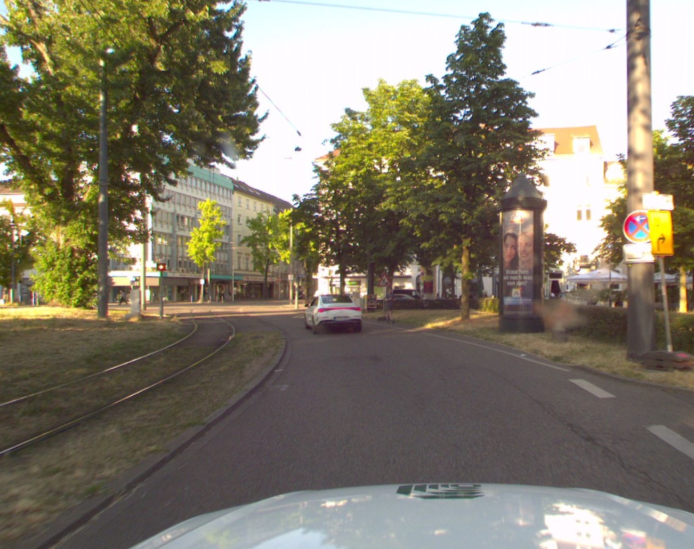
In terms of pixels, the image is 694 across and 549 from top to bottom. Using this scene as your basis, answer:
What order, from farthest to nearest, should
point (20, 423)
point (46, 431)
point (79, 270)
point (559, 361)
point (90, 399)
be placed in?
1. point (79, 270)
2. point (559, 361)
3. point (90, 399)
4. point (20, 423)
5. point (46, 431)

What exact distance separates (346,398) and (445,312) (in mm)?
22361

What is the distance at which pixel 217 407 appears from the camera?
7156 millimetres

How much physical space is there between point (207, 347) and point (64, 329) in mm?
5697

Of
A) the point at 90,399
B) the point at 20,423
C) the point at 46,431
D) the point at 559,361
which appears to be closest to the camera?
the point at 46,431

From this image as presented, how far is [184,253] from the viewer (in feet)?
260

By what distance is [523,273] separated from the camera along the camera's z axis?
635 inches

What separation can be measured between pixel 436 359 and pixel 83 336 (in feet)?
35.0

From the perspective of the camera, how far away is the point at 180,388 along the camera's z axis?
357 inches

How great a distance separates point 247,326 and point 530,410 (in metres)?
19.4

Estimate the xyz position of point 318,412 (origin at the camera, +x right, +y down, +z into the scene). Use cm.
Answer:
(-32, 179, 693)

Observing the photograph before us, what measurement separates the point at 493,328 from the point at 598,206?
42414 mm

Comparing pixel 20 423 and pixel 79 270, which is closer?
pixel 20 423

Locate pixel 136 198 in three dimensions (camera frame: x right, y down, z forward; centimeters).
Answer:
(-1191, -435, 3295)

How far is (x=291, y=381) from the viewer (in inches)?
366

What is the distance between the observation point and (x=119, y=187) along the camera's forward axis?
2837 cm

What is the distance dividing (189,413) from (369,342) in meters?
9.34

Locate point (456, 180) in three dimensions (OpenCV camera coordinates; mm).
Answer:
(4424, -3634, 19995)

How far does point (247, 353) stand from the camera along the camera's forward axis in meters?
13.4

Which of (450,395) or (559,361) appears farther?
(559,361)

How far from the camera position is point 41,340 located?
49.8 feet

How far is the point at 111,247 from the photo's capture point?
95.3 ft
